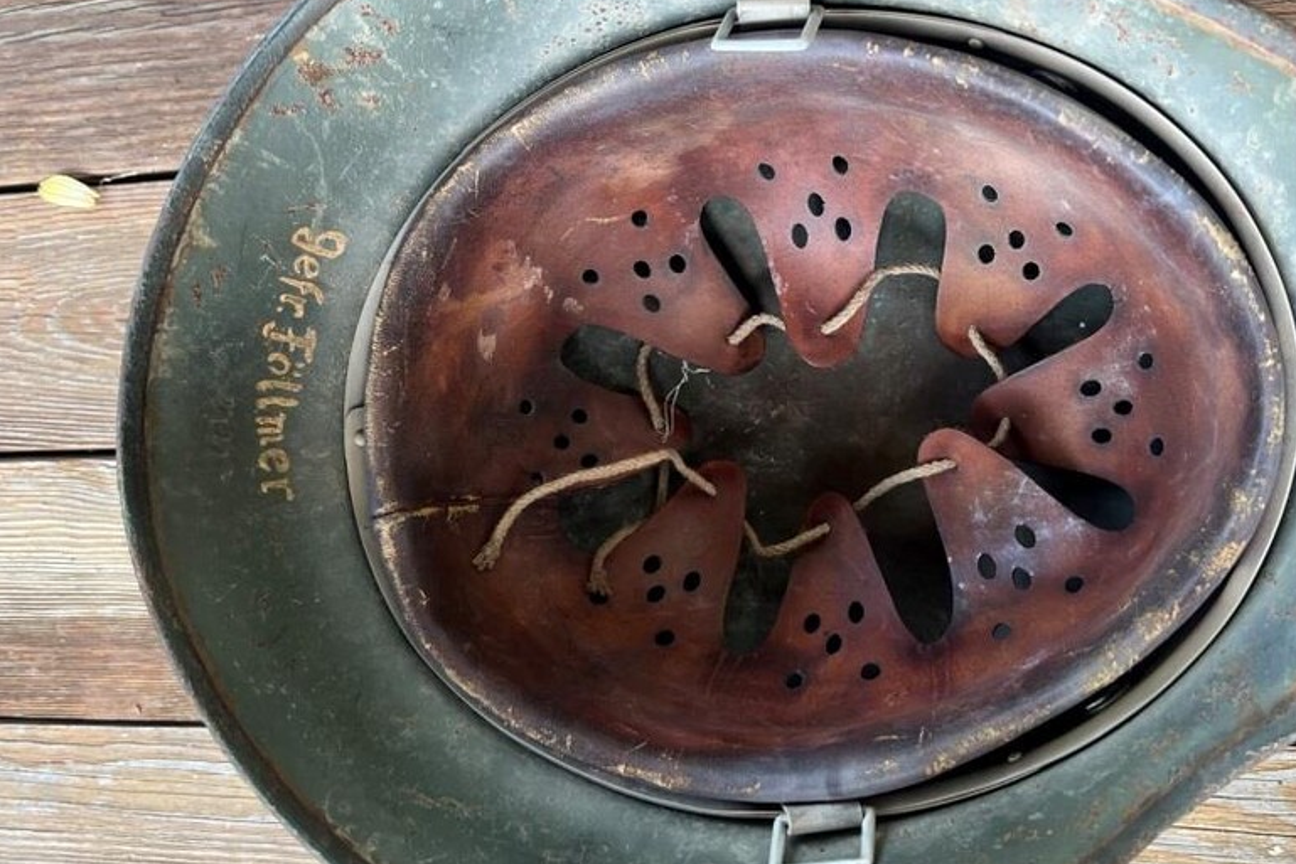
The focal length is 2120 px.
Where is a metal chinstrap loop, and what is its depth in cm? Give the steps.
Pixel: (769, 22)
Edge pixels: (710, 41), (824, 12)
Span in pixels = √((824 − 710)² + (41 − 12)²) = 118 px
True span ≈ 2.5 cm
Depth = focal length × true span ÷ span in pixels = 2120 × 2.5 ÷ 118 = 44.9 cm
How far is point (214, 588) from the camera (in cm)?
46.3
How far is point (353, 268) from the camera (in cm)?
47.8
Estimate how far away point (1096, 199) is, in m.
0.46
